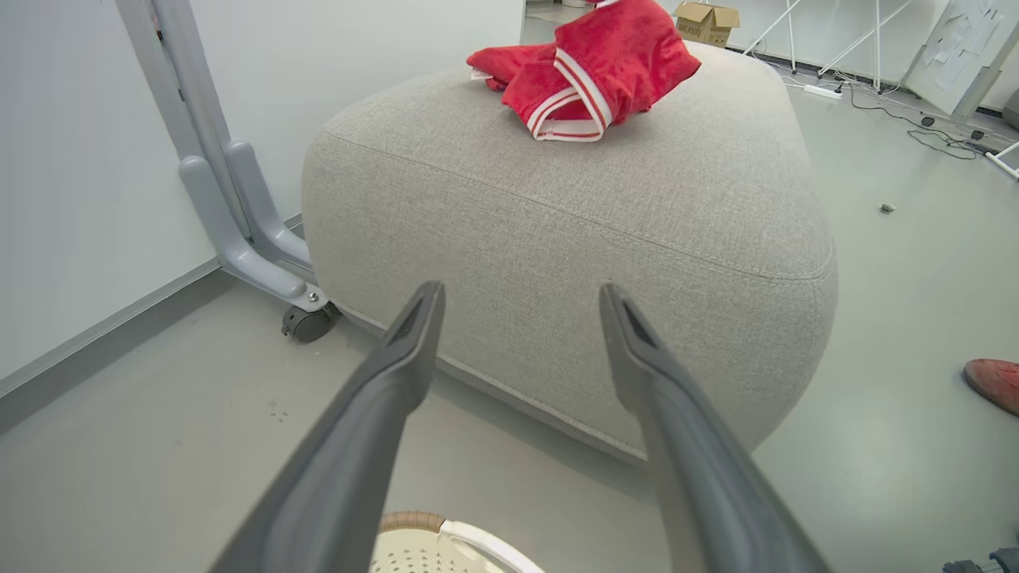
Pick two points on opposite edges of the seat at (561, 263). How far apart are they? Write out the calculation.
Physical size: about 53.3 cm
Opposite edges: (323, 289), (829, 234)
Apparent size = sqrt((829 - 323)^2 + (289 - 234)^2) = 509 px
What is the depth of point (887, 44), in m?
2.269
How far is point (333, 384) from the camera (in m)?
0.535
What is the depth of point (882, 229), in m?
1.031
